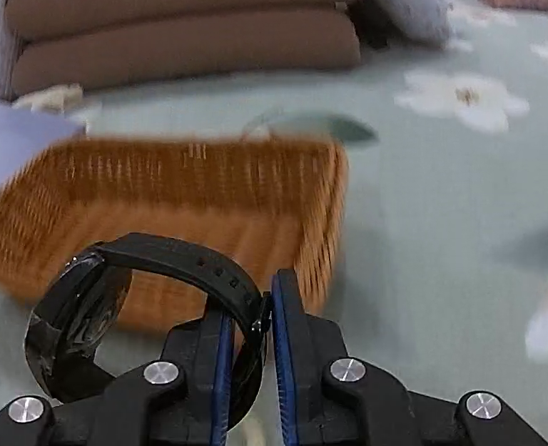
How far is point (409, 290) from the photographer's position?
0.999 ft

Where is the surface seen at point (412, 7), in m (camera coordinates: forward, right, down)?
(0.653, 0.239, -0.355)

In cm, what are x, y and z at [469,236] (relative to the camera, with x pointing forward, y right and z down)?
(34.0, 16.2, 1.5)

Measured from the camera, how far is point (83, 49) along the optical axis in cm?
64.4

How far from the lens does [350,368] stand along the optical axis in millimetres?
84

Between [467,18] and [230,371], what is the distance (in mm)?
1086

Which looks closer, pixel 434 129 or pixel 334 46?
pixel 434 129

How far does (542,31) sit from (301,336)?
1.087 m

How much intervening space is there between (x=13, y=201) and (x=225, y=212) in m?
0.193

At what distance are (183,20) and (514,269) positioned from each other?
1.927ft

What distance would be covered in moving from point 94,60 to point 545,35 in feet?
3.131

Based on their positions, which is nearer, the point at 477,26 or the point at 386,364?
the point at 386,364

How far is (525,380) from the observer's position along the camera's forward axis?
0.759 ft

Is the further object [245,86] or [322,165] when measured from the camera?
[245,86]

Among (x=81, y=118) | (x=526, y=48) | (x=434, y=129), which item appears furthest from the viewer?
(x=526, y=48)

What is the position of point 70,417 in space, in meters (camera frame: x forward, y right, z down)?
(0.072, -0.038, 0.038)

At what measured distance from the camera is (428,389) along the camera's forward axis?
0.240m

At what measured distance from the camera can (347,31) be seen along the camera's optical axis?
0.647 m

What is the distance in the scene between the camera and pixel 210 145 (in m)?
0.363

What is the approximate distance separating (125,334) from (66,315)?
19.3cm

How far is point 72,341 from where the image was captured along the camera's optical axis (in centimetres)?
11.5

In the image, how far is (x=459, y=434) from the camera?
7.0cm

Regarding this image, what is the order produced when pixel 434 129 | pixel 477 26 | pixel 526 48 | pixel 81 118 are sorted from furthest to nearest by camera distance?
pixel 477 26
pixel 526 48
pixel 81 118
pixel 434 129
